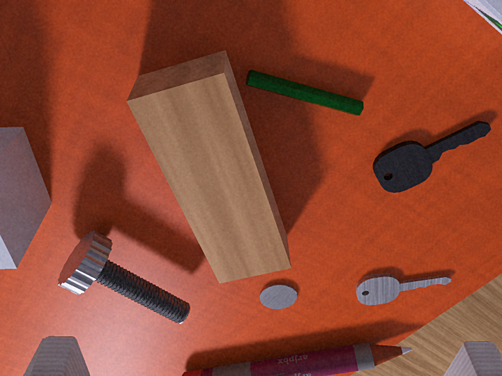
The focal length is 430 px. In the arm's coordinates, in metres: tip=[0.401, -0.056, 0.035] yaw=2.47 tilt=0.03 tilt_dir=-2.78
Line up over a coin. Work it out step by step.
Coin: pixel (278, 295)
Where the gripper would land: (259, 203)
Gap right in the image: about 0.015 m
Gap up in the image: about -0.081 m
Image right, in the arm's axes = (cos(yaw), sin(yaw)) = (cos(2.47), sin(2.47)) = (-0.783, 0.622)
Image up, in the arm's axes = (-sin(yaw), cos(yaw)) = (-0.622, -0.783)
Move = gap right * image right + gap up * image up = 0.015 * (-0.783, 0.622) + (-0.081) * (-0.622, -0.783) = (0.039, 0.073) m
Goal = tip + move = (0.401, -0.056) + (0.039, 0.073) = (0.440, 0.017) m
Length of the move = sqrt(0.039^2 + 0.073^2) = 0.083 m
Lined up before the move (within 0.02 m)? 0.083 >= 0.02, so no
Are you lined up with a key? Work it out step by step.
Key: pixel (420, 159)
Where the gripper would land: (259, 203)
Gap right in the image: about 0.069 m
Gap up in the image: about 0.011 m
Image right, in the arm's axes = (cos(yaw), sin(yaw)) = (cos(2.47), sin(2.47)) = (-0.783, 0.622)
Image up, in the arm's axes = (-sin(yaw), cos(yaw)) = (-0.622, -0.783)
Move = gap right * image right + gap up * image up = 0.069 * (-0.783, 0.622) + 0.011 * (-0.622, -0.783) = (-0.061, 0.034) m
Goal = tip + move = (0.401, -0.056) + (-0.061, 0.034) = (0.340, -0.022) m
Length of the move = sqrt((-0.061)^2 + 0.034^2) = 0.070 m
Lined up (within 0.02 m)? 0.070 >= 0.02, so no
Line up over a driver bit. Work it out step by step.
Driver bit: pixel (304, 92)
Where the gripper would land: (259, 203)
Gap right in the image: about 0.015 m
Gap up in the image: about 0.042 m
Image right, in the arm's axes = (cos(yaw), sin(yaw)) = (cos(2.47), sin(2.47)) = (-0.783, 0.622)
Image up, in the arm's axes = (-sin(yaw), cos(yaw)) = (-0.622, -0.783)
Move = gap right * image right + gap up * image up = 0.015 * (-0.783, 0.622) + 0.042 * (-0.622, -0.783) = (-0.038, -0.024) m
Goal = tip + move = (0.401, -0.056) + (-0.038, -0.024) = (0.363, -0.080) m
Length of the move = sqrt((-0.038)^2 + (-0.024)^2) = 0.045 m
Lined up before the move (within 0.02 m)? 0.045 >= 0.02, so no
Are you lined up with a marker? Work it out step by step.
Marker: pixel (311, 362)
Where the gripper would land: (259, 203)
Gap right in the image: about 0.039 m
Gap up in the image: about -0.135 m
Image right, in the arm's axes = (cos(yaw), sin(yaw)) = (cos(2.47), sin(2.47)) = (-0.783, 0.622)
Image up, in the arm's axes = (-sin(yaw), cos(yaw)) = (-0.622, -0.783)
Move = gap right * image right + gap up * image up = 0.039 * (-0.783, 0.622) + (-0.135) * (-0.622, -0.783) = (0.053, 0.130) m
Goal = tip + move = (0.401, -0.056) + (0.053, 0.130) = (0.454, 0.074) m
Length of the move = sqrt(0.053^2 + 0.130^2) = 0.140 m
Lined up (within 0.02 m)? 0.140 >= 0.02, so no
